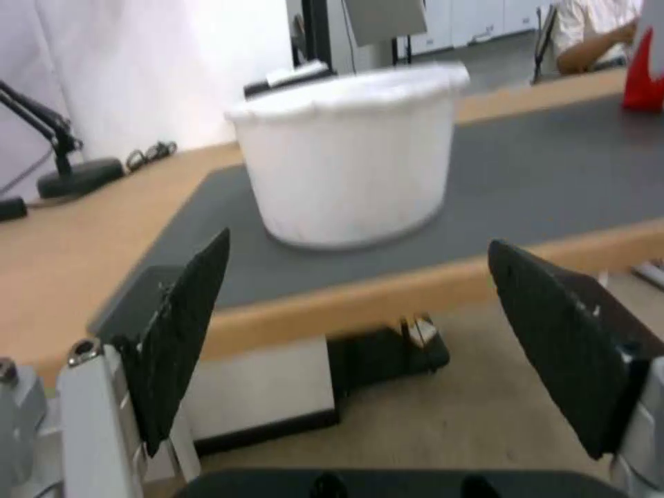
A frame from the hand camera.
Please verify whether the lens is less than 200 millimetres from the mat at (539, 173). Return a boolean. (Use "skip" if it's out of view.) -> false
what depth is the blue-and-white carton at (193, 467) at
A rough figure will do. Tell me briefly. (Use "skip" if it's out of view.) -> skip
